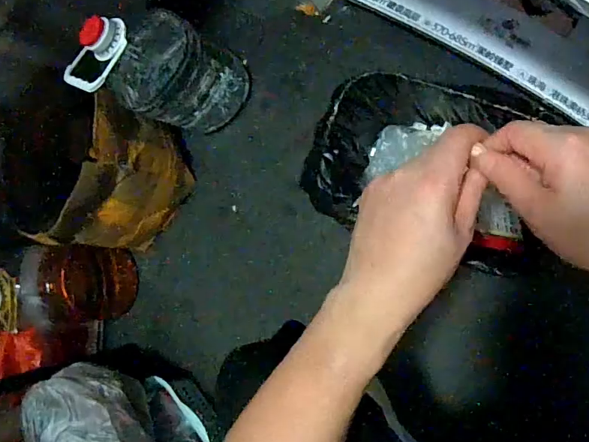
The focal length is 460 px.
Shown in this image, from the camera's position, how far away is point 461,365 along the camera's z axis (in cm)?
65.9

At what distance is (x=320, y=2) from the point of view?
0.776m

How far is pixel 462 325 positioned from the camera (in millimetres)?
660

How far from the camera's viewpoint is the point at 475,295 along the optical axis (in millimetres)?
646

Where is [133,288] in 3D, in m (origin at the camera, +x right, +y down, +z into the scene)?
(-0.353, 0.135, 0.949)

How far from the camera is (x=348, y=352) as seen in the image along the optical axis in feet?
0.920

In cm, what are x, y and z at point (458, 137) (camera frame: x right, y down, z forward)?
(10.4, -5.5, 28.2)

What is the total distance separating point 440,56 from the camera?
0.687 m

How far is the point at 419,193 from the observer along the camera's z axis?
0.891 feet

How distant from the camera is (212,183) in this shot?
882mm

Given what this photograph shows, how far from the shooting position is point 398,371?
69.9 cm

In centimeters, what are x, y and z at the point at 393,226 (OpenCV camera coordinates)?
(6.0, 0.3, 27.5)

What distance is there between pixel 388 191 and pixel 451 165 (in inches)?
1.67
